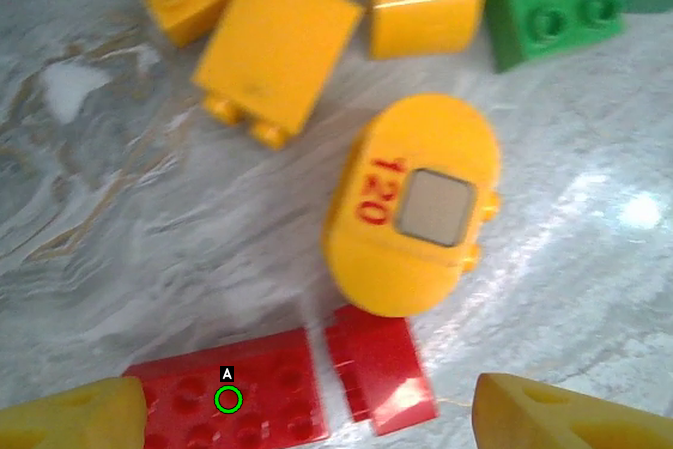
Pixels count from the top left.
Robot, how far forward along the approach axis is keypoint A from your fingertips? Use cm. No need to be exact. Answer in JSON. {"answer_cm": 4}
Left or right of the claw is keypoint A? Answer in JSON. {"answer": "left"}
